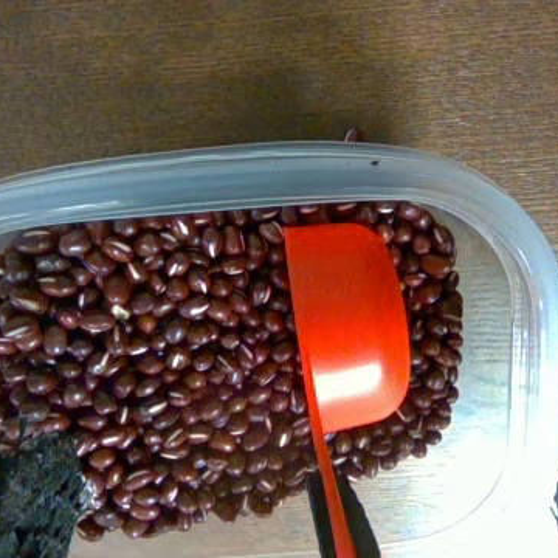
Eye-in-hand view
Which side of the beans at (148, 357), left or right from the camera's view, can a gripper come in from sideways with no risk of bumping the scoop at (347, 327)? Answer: left
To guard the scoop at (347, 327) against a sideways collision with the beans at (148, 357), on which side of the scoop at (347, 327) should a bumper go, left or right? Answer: left
